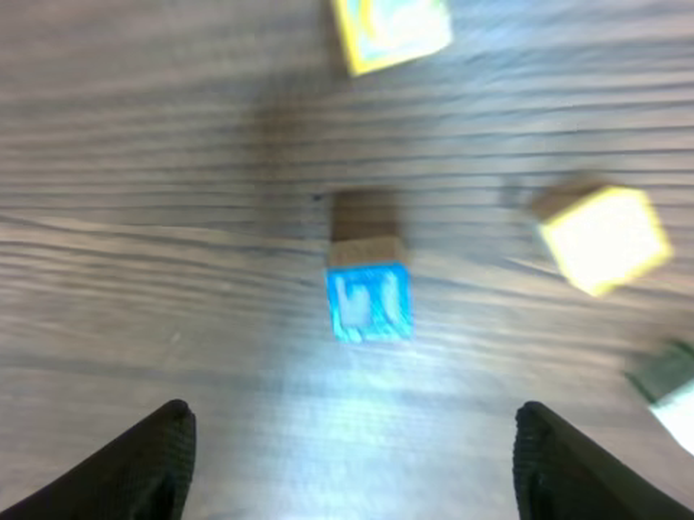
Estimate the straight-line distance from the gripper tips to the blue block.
Looks like 2.9 in.
